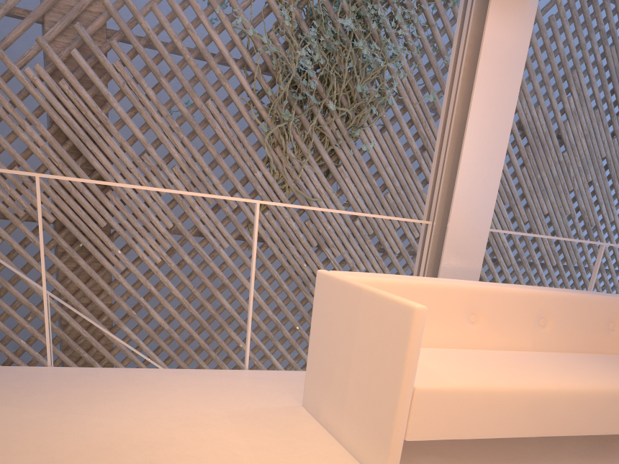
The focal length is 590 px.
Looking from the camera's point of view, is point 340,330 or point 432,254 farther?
point 432,254

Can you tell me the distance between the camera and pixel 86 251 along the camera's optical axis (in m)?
3.04

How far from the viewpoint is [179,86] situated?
4585 millimetres

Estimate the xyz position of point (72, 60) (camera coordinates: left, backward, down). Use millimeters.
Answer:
(1019, -3006, -681)

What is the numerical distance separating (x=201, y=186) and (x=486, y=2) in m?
1.62

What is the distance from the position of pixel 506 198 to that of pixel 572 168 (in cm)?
57

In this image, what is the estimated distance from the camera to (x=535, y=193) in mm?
4181

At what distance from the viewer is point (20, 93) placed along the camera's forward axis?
9.48 ft

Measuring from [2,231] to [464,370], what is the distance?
233cm

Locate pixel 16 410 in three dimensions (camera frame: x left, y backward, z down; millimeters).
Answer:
(649, -1268, 372)

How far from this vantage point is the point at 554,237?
218 centimetres

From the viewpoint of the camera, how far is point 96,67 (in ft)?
10.0

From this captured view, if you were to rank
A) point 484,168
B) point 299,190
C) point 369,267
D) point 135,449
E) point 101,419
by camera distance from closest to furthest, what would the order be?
point 135,449 → point 101,419 → point 484,168 → point 299,190 → point 369,267

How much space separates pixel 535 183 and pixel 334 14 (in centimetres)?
165

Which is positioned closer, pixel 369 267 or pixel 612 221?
pixel 369 267

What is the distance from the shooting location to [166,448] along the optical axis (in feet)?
3.74

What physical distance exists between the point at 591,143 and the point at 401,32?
173 cm

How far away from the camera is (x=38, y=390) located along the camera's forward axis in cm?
141

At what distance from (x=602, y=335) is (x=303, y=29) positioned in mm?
2244

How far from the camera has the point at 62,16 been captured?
9.80 feet

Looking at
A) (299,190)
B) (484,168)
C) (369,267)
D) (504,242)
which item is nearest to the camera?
(484,168)

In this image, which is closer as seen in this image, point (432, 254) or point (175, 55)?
point (432, 254)

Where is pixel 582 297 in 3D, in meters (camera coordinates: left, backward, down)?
(-0.74, -1.65, 0.17)
